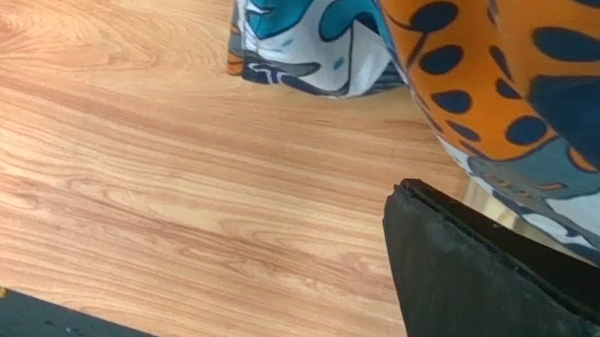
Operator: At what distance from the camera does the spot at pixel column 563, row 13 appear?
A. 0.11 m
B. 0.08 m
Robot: A.
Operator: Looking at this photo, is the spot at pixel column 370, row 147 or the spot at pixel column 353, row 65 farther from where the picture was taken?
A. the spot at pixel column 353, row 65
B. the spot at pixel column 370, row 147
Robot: B.
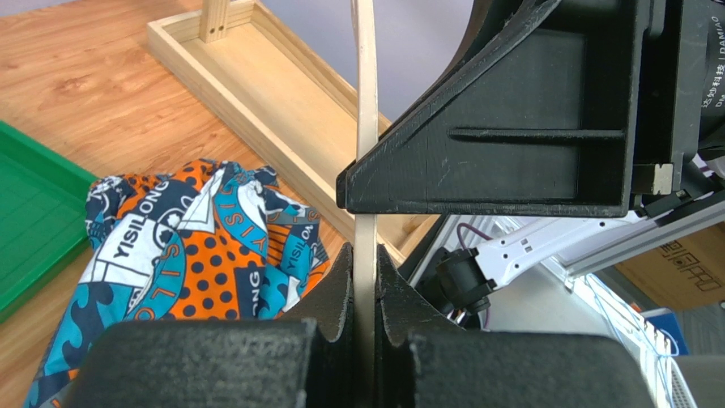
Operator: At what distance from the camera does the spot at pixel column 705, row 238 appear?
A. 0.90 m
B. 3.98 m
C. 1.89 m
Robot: C.
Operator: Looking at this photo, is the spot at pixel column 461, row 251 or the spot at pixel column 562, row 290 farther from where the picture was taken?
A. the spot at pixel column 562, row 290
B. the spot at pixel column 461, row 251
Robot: A.
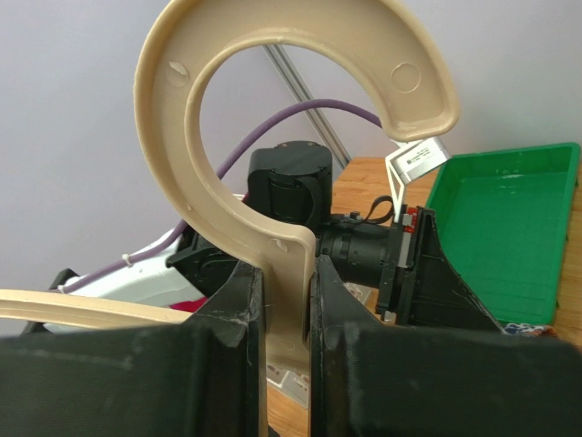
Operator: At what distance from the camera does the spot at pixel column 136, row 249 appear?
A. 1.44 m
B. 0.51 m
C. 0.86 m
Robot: C.
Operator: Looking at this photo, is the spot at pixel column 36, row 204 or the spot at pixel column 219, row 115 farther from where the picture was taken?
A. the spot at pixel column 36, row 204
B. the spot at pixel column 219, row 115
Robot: B.
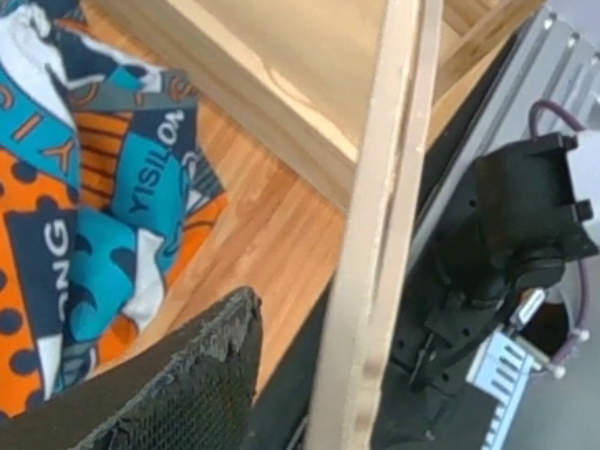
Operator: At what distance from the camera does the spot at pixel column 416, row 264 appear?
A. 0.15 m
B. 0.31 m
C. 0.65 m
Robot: C.
